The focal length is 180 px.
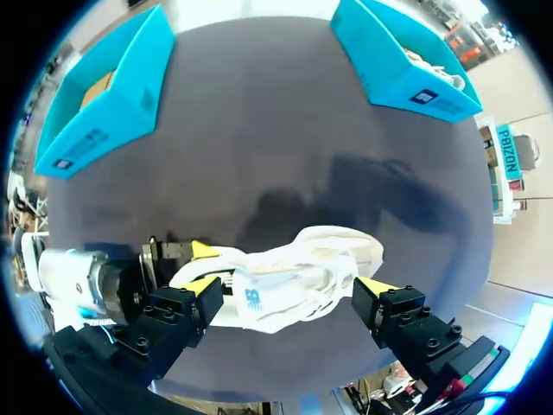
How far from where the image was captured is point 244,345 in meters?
0.258

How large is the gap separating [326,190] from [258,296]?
0.604 feet

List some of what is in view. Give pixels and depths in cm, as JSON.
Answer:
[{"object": "shoe", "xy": [346, 251], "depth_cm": 20.1}]

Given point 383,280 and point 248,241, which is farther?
point 383,280

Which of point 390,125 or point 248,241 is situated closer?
point 248,241

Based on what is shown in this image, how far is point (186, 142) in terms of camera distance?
9.61 inches

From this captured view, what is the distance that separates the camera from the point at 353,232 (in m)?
0.246

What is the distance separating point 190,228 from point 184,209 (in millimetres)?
31

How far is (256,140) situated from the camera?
260 mm

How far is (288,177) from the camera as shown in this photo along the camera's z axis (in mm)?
268

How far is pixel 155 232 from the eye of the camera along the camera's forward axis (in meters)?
0.237

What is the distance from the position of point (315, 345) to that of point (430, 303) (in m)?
0.319

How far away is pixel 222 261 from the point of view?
175 millimetres

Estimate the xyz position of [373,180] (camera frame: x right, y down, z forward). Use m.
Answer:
(0.147, -0.056, 0.288)

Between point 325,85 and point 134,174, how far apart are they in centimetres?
38.4

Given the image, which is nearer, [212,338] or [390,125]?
[212,338]

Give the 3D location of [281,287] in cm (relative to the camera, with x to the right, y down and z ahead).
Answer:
(-0.8, 7.7, 17.6)

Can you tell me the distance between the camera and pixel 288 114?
0.267 m
